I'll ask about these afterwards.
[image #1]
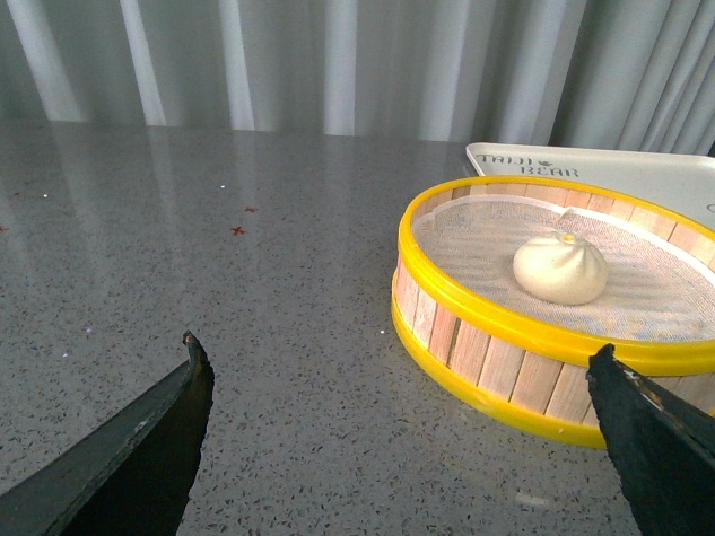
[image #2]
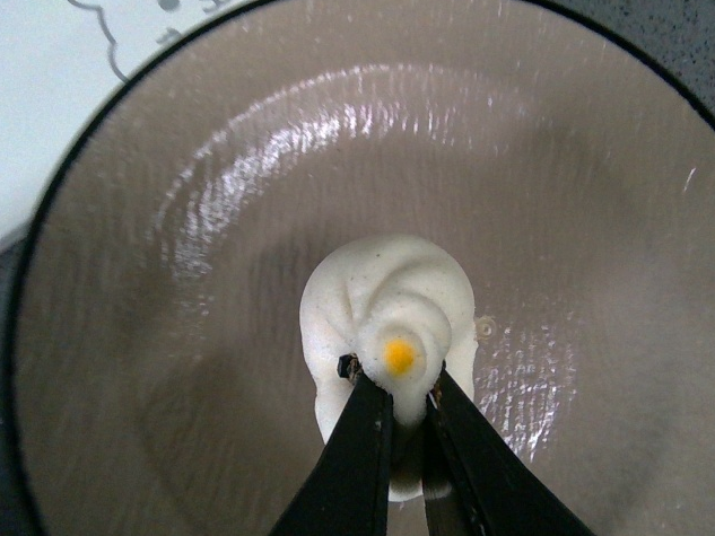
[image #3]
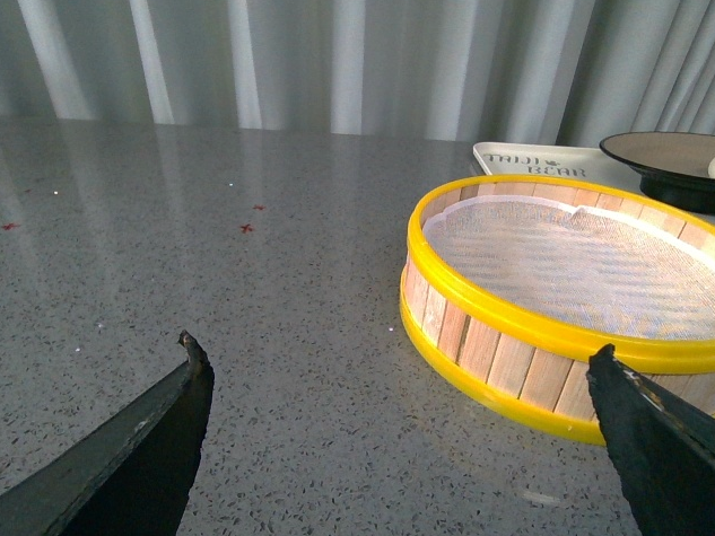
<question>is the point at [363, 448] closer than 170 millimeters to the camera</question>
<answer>Nope.</answer>
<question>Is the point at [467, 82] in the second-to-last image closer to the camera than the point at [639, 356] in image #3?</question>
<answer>Yep.</answer>
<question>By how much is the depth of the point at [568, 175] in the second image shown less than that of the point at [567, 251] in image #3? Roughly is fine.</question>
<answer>205 millimeters.</answer>
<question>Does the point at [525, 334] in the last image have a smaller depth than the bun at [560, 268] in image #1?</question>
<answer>Yep.</answer>
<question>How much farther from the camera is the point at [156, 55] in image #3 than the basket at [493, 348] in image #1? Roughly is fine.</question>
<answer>424 millimeters.</answer>
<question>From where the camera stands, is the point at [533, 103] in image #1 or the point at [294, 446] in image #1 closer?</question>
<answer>The point at [294, 446] in image #1.</answer>
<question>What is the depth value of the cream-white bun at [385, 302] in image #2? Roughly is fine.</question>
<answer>87 millimeters.</answer>
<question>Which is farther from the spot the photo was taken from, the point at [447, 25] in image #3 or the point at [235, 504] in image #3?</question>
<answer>The point at [447, 25] in image #3.</answer>
